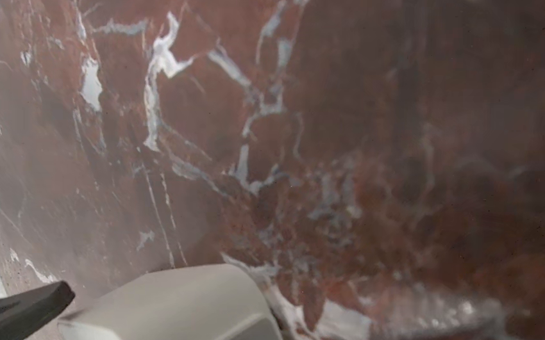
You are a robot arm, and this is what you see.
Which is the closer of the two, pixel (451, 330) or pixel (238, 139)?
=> Pixel (451, 330) is nearer the lens.
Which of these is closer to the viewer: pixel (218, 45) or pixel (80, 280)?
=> Pixel (218, 45) is nearer.
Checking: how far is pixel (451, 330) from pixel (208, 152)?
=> My estimate is 66 millimetres.
